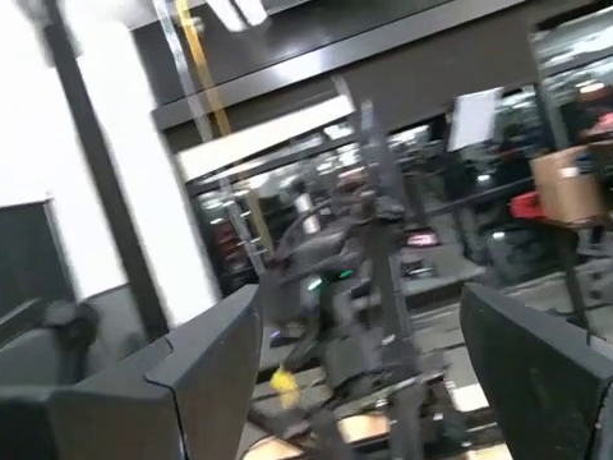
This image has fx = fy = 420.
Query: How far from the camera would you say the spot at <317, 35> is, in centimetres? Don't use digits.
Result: three hundred thirty-six centimetres
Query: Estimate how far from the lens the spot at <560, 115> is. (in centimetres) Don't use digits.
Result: three hundred twenty-four centimetres
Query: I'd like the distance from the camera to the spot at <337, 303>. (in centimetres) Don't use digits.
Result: forty-two centimetres
